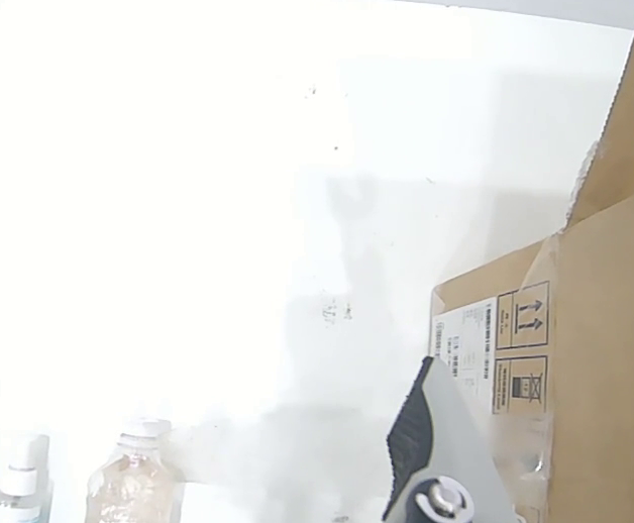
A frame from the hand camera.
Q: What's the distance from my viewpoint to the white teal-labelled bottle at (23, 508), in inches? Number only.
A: 12.1
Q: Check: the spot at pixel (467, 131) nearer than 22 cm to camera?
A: no
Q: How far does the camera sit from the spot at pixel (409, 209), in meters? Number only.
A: 0.448
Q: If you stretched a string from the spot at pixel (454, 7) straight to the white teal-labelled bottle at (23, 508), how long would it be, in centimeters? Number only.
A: 56.6
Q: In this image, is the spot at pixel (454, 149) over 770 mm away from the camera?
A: no
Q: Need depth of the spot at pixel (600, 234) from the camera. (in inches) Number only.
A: 9.9
